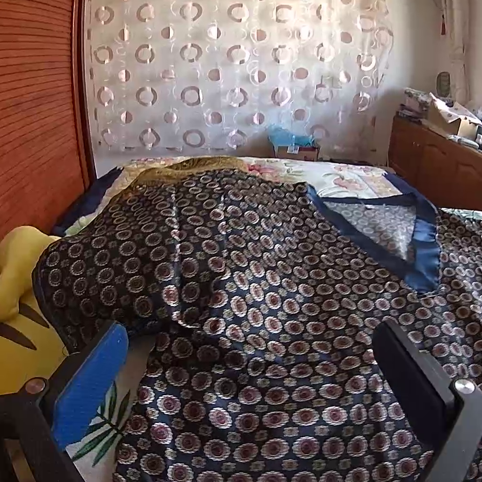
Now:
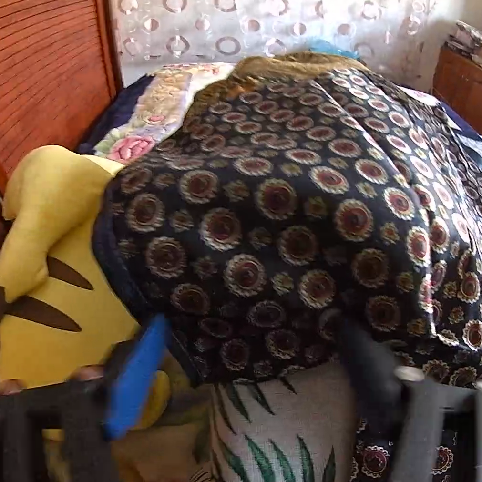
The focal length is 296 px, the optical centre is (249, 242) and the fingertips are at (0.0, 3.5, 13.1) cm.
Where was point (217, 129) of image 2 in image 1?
[105, 222]
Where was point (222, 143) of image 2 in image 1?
[104, 229]
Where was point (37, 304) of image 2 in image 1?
[10, 328]
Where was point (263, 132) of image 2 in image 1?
[124, 222]
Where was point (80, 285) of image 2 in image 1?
[39, 323]
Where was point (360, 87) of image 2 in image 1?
[202, 184]
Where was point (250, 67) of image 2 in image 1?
[141, 178]
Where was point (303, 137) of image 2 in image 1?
[137, 223]
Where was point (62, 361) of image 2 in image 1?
[22, 366]
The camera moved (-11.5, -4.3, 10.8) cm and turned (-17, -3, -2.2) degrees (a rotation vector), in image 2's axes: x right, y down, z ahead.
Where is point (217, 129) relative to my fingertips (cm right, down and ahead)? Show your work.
In image 1: (105, 222)
Lens distortion: too large to triangulate
Depth ≈ 16.6 cm
Right of the camera ≈ -1.9 cm
Down from the camera ≈ -6.7 cm
Offset = (right, down, depth) - fingertips = (-1.9, -6.7, 16.6) - (0.0, 3.5, 13.1) = (-1.9, -10.2, 3.5) cm
Would closing now pinch that exact spot? no
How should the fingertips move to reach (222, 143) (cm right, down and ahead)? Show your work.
In image 1: (104, 229)
Lens distortion: too large to triangulate
Depth ≈ 15.2 cm
Right of the camera ≈ -1.4 cm
Down from the camera ≈ -5.3 cm
Offset = (right, down, depth) - fingertips = (-1.4, -5.3, 15.2) - (0.0, 3.5, 13.1) = (-1.4, -8.8, 2.1) cm
Would closing now pinch that exact spot? no
